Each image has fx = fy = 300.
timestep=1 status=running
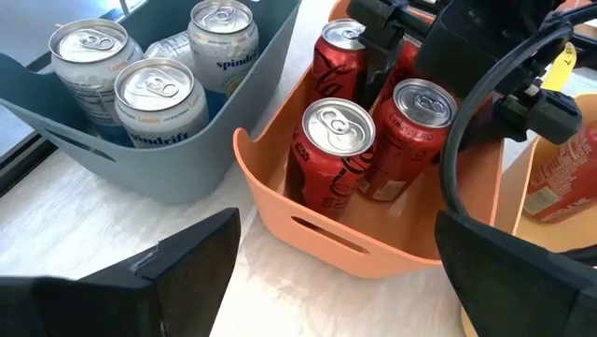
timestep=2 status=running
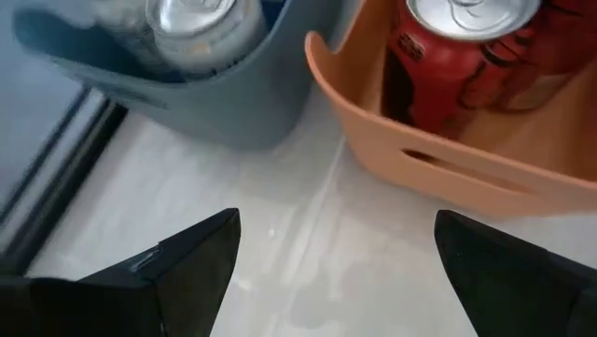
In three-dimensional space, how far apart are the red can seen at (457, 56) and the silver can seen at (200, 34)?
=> about 12.7 cm
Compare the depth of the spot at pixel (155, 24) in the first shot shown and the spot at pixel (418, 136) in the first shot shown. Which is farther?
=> the spot at pixel (155, 24) in the first shot shown
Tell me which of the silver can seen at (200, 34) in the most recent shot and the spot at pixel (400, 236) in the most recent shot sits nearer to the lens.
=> the silver can seen at (200, 34) in the most recent shot
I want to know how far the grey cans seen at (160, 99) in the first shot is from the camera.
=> about 21.8 cm
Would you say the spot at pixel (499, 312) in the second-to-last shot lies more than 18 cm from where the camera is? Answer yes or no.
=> no
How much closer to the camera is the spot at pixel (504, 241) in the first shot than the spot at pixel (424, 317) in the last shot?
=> 12.7 cm
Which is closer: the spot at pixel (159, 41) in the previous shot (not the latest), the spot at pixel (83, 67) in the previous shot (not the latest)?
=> the spot at pixel (83, 67) in the previous shot (not the latest)
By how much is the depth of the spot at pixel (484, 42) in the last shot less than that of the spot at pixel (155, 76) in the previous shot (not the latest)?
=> 10.0 cm
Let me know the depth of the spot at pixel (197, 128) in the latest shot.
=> about 23.2 cm
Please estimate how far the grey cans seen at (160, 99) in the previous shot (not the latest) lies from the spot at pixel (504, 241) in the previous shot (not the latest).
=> about 22.1 cm
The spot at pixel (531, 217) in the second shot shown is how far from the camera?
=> about 21.3 cm
